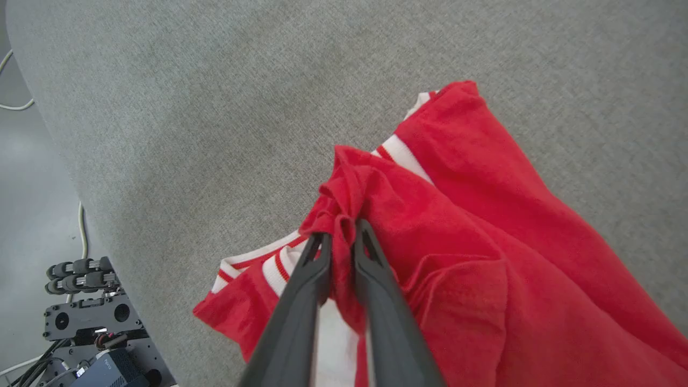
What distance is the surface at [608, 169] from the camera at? 13.2 cm.
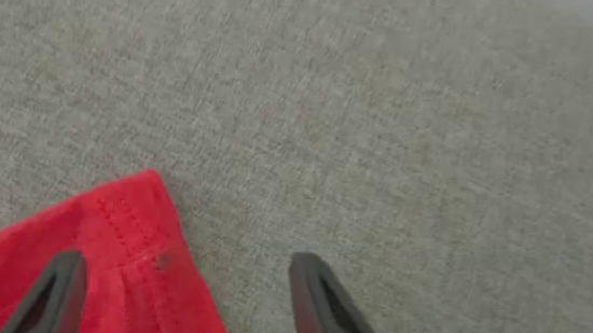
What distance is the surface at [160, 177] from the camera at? 14.4 cm.
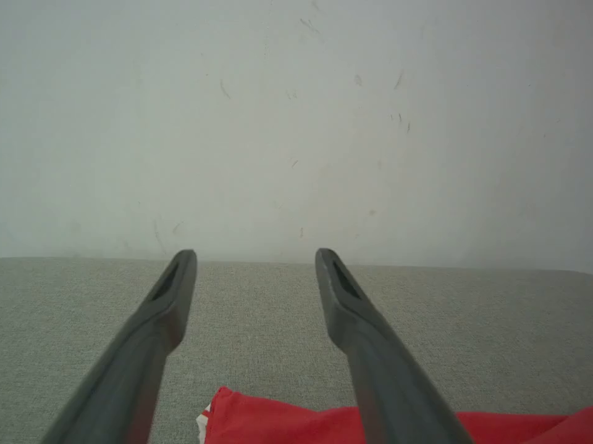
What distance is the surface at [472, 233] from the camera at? 61.4 cm.
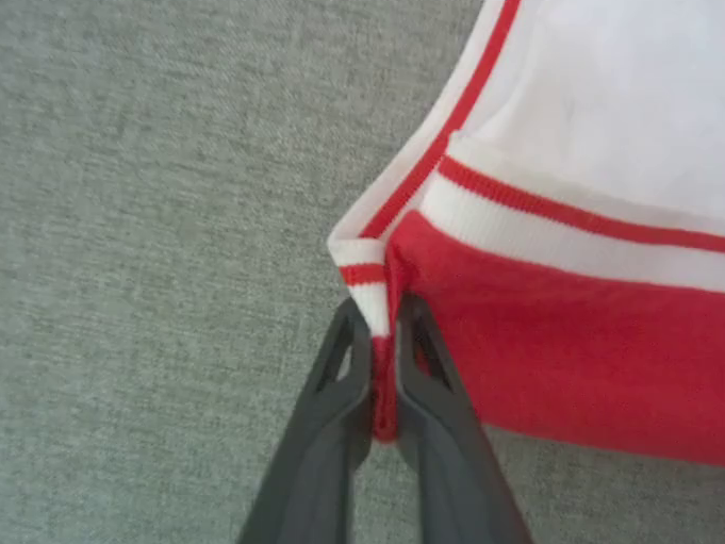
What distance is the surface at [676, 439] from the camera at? 11.1 cm.
